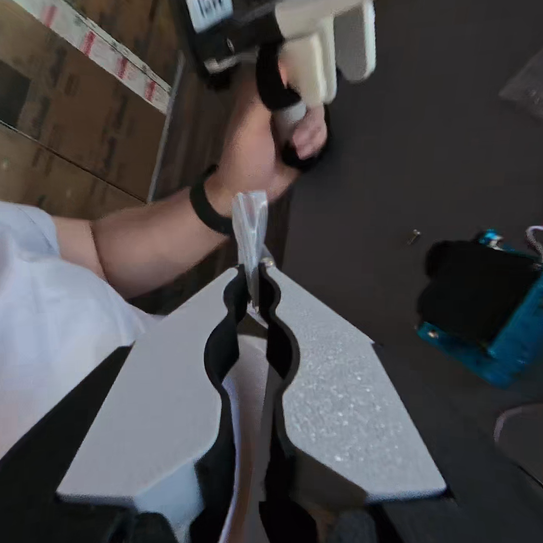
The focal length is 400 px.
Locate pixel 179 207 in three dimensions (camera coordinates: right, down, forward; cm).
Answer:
(-9.3, -6.3, 40.5)

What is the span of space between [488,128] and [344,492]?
10.53 inches

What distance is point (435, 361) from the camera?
0.759 feet

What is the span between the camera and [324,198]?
12.98 inches

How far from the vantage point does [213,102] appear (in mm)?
2667

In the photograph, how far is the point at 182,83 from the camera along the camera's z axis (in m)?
3.043

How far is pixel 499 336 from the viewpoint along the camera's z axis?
16.0 cm

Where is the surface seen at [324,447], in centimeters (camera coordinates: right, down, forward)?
(0.9, 3.1, 6.9)

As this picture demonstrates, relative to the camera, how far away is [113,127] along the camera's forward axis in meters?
2.644

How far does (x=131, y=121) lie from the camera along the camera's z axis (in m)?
2.756

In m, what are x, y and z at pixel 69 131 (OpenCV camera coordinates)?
(-1.197, -0.815, 2.400)

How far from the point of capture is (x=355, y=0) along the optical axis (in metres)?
0.210

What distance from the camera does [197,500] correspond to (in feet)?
0.224
